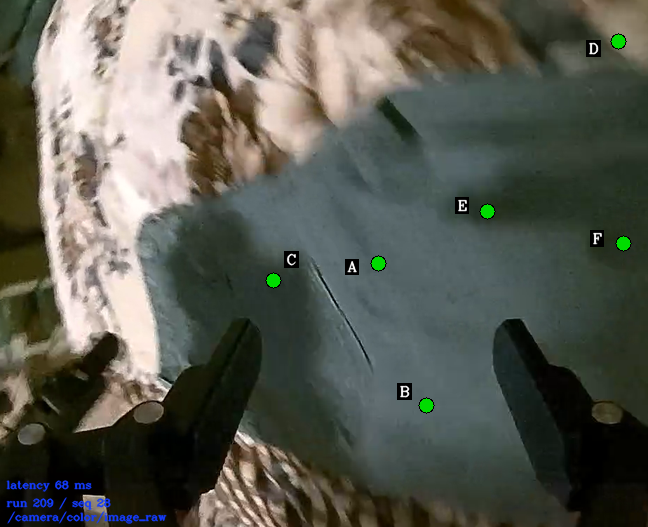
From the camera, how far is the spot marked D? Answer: 0.122 m.
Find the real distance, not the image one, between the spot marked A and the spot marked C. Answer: 0.087 m.
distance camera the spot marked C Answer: 0.281 m.
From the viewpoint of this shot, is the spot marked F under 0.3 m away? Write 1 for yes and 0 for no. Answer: 1
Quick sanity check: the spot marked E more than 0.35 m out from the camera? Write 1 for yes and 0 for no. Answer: 0
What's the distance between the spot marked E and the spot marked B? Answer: 0.109 m.
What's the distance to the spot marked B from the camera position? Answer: 0.219 m.
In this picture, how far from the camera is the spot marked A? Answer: 0.220 m.
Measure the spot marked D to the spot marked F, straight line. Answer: 0.081 m.
